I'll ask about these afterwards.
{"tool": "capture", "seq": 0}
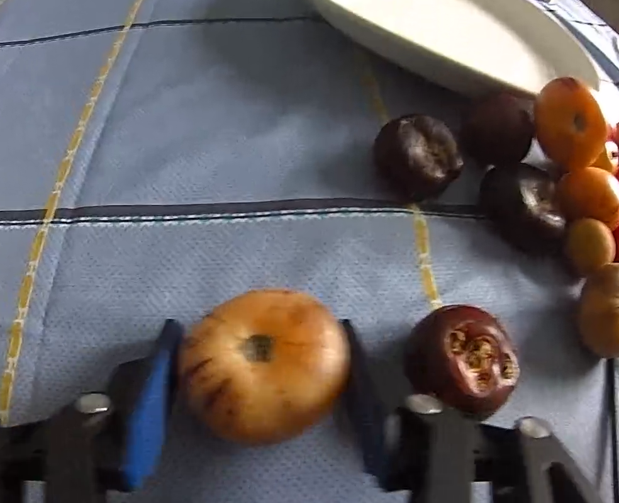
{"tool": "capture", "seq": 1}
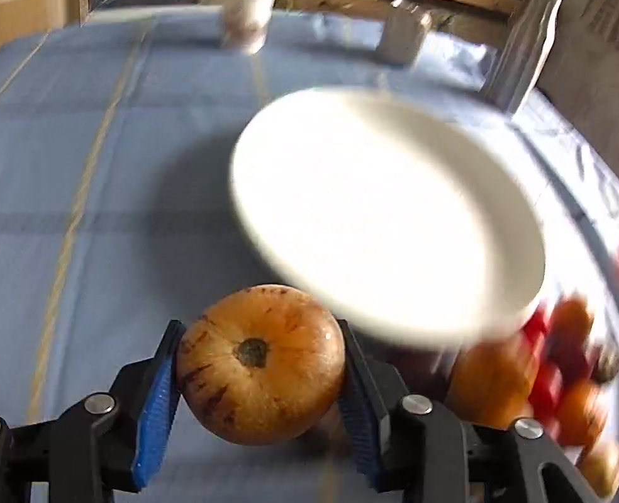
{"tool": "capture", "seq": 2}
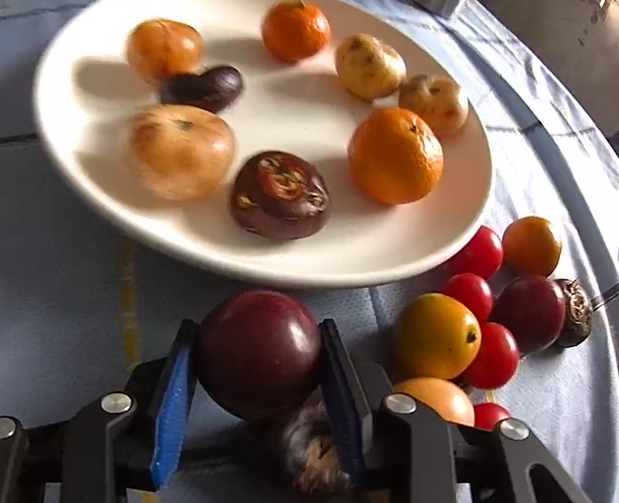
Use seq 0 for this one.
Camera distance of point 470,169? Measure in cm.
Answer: about 18.2 cm
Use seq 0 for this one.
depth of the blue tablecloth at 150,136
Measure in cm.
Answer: about 16.5 cm
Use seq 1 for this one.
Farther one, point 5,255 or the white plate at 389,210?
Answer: the white plate at 389,210
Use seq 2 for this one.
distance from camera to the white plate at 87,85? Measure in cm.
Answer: about 16.5 cm
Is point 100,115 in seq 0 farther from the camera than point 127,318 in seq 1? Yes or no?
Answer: no
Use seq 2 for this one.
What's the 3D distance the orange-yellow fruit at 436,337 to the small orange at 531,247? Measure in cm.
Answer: about 9.9 cm
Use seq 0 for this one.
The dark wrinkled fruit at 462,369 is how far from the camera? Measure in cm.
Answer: about 10.9 cm
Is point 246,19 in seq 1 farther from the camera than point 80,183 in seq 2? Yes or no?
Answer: yes
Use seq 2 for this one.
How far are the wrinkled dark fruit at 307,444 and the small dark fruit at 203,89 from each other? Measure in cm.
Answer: about 15.0 cm
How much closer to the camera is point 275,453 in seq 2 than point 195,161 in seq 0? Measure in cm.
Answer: 4.7 cm
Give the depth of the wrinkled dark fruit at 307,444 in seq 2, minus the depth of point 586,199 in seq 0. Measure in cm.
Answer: -3.2 cm
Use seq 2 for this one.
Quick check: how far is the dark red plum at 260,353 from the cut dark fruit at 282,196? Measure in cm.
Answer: about 6.8 cm
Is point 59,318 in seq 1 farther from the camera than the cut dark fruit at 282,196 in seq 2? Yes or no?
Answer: yes
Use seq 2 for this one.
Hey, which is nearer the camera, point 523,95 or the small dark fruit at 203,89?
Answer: the small dark fruit at 203,89
